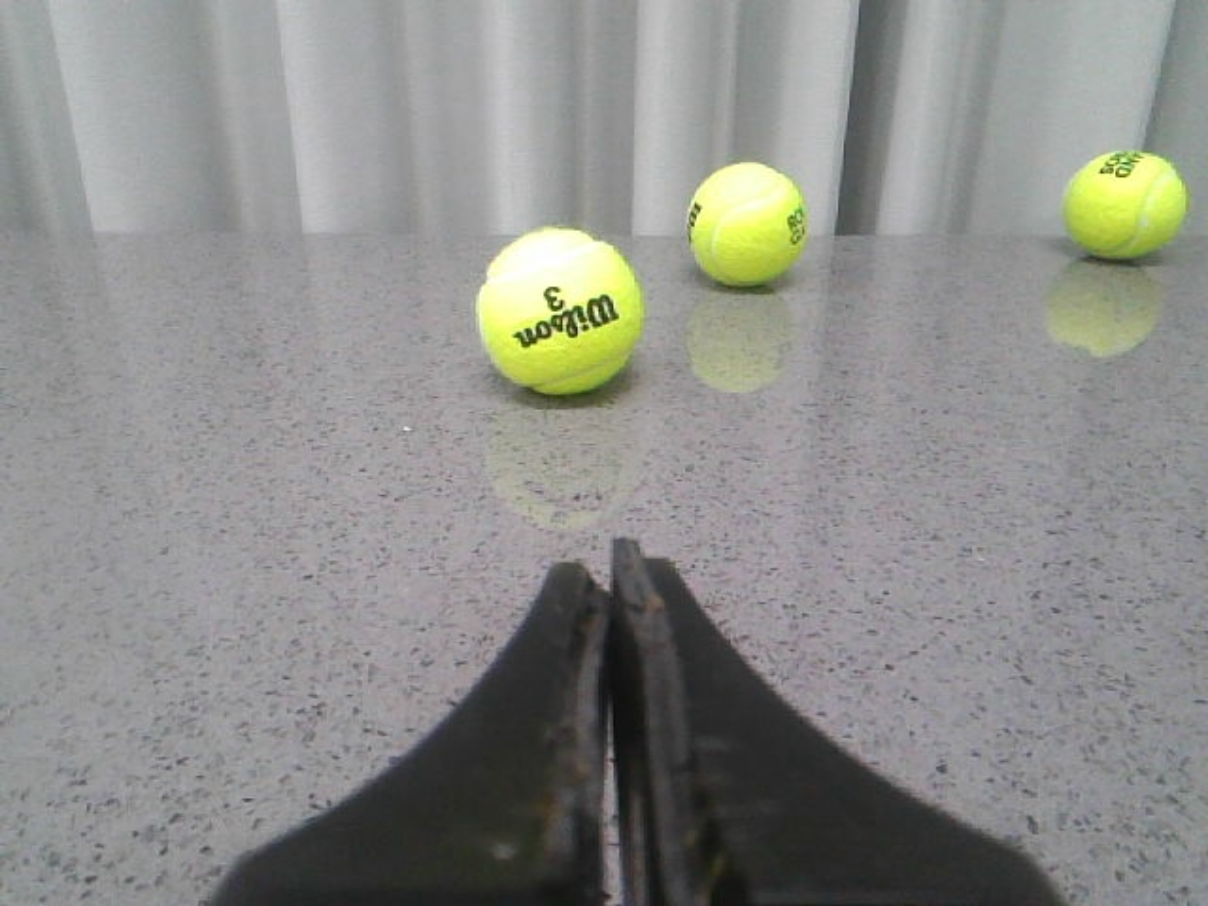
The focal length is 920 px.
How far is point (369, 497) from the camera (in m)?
0.314
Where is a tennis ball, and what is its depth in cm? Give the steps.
Position in the image: (559, 297)
Edge pixels: (486, 283), (636, 341)
Apparent span = √((636 − 486)² + (341 − 283)²) = 161 px
Actual span ≈ 6.5 cm
Depth = focal length × actual span ÷ apparent span = 920 × 6.5 ÷ 161 = 37.1 cm
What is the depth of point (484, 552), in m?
0.284
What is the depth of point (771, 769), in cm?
7.0
